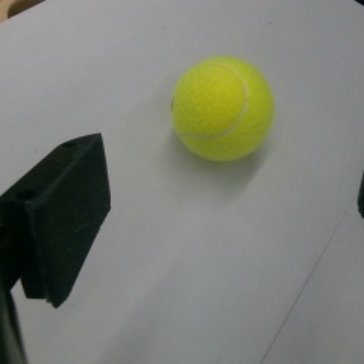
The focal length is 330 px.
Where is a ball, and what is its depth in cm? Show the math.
Pixel: (222, 108)
Opposite edges: (223, 56), (223, 161)
Size in the image = 161 − 56 = 105 px
Actual size ≈ 6.3 cm
Distance = focal length × actual size ÷ size in the image = 330 × 6.3 ÷ 105 = 19.8 cm
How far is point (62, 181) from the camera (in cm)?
7.7
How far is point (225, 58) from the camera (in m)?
0.200
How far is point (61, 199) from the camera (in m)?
0.077
